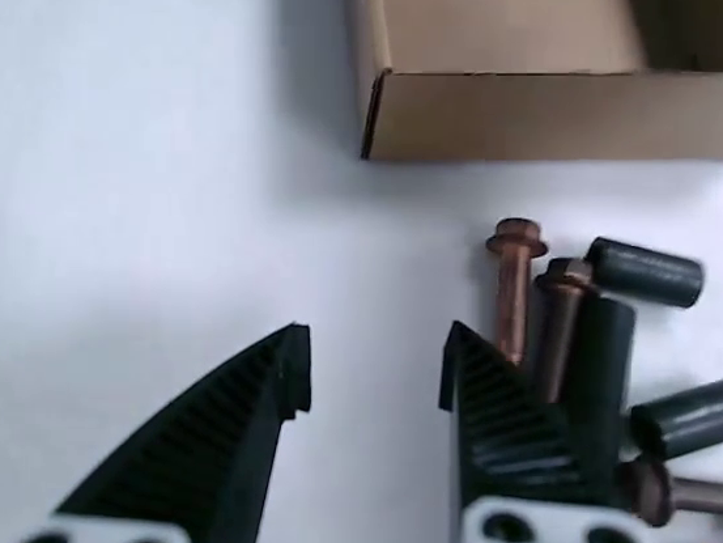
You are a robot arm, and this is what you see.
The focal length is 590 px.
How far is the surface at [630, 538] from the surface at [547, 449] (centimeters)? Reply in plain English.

A straight line from the surface at [630, 538] to the surface at [547, 449] would be 1.8 cm long.

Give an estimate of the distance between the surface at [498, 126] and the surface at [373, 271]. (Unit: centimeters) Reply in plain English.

The surface at [373, 271] lies at a distance from the surface at [498, 126] of about 6.7 cm.

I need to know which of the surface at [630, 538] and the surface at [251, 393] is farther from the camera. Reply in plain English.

Out of the surface at [630, 538] and the surface at [251, 393], the one further from the camera is the surface at [251, 393].

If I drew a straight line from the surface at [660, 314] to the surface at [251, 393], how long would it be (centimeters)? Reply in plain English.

distance from the surface at [660, 314] to the surface at [251, 393] is roughly 16.4 cm

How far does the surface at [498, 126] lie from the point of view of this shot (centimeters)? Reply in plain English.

The distance from the camera to the surface at [498, 126] comes out to 20.6 cm.

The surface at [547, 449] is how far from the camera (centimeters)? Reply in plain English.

From the viewpoint of this photo, the surface at [547, 449] is 9.3 cm away.

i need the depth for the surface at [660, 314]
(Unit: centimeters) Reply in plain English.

The surface at [660, 314] sits 21.3 cm from the camera.

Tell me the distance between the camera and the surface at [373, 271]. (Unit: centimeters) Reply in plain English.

The surface at [373, 271] has a depth from the camera of 20.9 cm.

